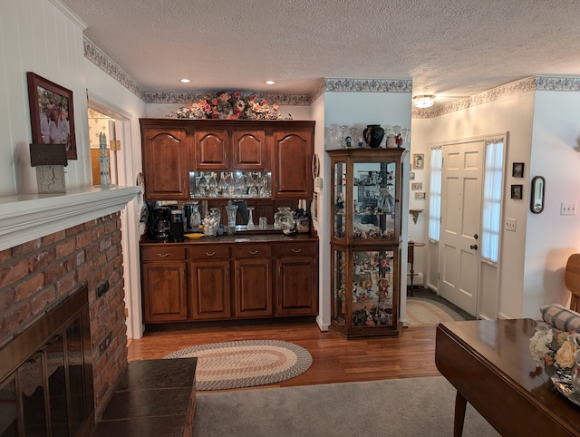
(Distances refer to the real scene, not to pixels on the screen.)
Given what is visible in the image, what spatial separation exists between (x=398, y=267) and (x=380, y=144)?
4.07 feet

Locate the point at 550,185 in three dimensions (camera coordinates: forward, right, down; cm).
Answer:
(384, 252, -32)

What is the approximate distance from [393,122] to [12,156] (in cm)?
334

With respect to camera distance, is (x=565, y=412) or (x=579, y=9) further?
(x=579, y=9)

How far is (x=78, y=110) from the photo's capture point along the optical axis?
236 cm

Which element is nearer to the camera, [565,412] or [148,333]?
[565,412]

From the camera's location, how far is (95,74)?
289 centimetres

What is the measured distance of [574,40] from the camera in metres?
2.73

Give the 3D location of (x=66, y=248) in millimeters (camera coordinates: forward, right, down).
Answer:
(1788, -1005, 137)

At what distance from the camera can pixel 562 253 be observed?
3.93 metres

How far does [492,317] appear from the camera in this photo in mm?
4305

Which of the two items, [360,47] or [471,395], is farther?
[360,47]

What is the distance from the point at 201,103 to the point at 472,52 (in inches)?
103

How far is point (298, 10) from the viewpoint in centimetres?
222

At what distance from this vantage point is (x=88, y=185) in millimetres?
2445

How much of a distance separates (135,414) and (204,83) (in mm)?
3083

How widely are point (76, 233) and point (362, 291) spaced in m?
2.88

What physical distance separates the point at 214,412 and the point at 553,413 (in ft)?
6.83

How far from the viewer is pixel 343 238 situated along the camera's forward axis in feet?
12.9

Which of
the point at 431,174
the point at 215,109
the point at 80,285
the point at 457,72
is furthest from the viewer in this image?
the point at 431,174

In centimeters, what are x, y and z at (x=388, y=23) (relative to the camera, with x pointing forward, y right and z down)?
(241, 60, -118)

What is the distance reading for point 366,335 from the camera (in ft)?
13.1

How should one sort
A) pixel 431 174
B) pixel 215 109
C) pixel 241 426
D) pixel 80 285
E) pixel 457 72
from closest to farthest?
1. pixel 80 285
2. pixel 241 426
3. pixel 457 72
4. pixel 215 109
5. pixel 431 174
